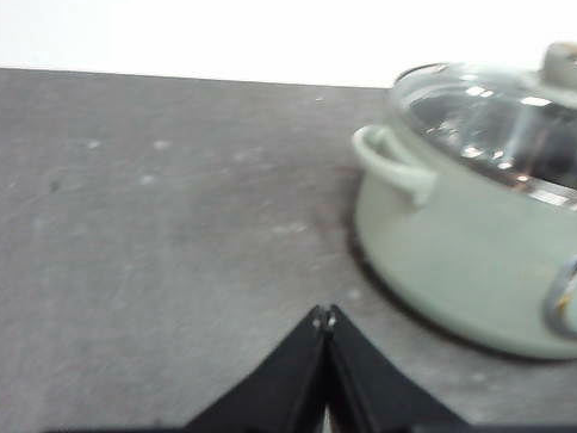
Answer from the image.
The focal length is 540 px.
Question: How much do the fingers need to go left or right to get in line with the pot located at (526, 208)? Round it. Tell me briefly.
Answer: 0.12 meters right.

Question: Tell me how much farther the gripper must advance to line up with the pot located at (526, 208). Round it. Tell me briefly.
Answer: Around 0.18 meters forward.

